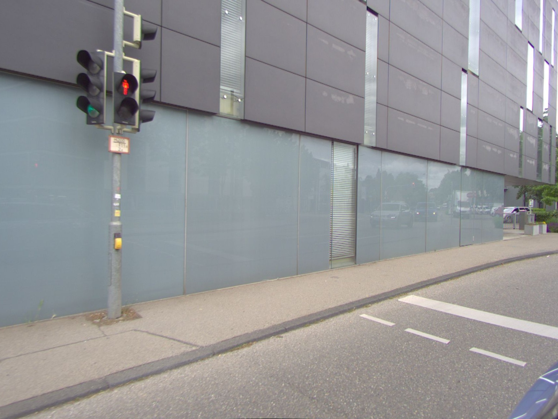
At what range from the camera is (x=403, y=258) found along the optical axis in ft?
30.1

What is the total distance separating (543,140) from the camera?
18.8m

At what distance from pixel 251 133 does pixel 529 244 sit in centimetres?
1159

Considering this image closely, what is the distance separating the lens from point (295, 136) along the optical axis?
702 cm

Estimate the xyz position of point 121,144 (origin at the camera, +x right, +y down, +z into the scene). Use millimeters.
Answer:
(-2015, -804, 4387)

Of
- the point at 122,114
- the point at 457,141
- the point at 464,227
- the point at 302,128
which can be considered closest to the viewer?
the point at 122,114

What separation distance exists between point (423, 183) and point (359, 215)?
3.25 meters

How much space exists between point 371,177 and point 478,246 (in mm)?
5876

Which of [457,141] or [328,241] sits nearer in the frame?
[328,241]

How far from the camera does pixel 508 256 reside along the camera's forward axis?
955 centimetres

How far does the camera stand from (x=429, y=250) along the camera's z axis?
423 inches

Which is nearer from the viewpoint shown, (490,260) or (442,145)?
(490,260)

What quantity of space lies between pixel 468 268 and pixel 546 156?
15.4 metres

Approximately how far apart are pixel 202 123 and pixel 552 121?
21735 millimetres

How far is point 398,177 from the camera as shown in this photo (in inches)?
377

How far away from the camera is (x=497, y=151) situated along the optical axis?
14.1 metres

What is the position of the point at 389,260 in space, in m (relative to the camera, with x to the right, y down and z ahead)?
(2.79, 1.23, 8.81)

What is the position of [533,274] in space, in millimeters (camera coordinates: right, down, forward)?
(5396, 1324, 7466)

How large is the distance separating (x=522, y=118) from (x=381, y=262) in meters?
13.0

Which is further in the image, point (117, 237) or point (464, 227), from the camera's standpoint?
point (464, 227)

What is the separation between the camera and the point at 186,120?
5450mm

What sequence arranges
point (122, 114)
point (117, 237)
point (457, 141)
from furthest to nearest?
point (457, 141) → point (117, 237) → point (122, 114)

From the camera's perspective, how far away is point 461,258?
915 cm
